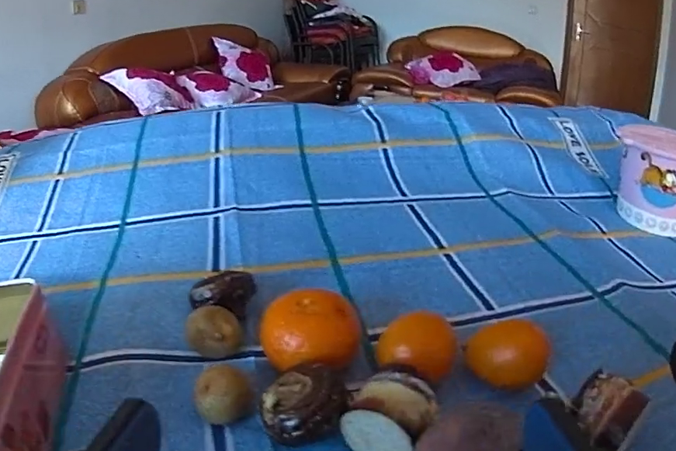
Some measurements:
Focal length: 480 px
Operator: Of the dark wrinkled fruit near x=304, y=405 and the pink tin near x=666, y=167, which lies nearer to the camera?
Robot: the dark wrinkled fruit
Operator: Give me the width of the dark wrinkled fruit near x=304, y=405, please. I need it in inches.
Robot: around 1.4in
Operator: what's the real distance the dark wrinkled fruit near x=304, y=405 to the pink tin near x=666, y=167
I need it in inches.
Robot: around 14.3in
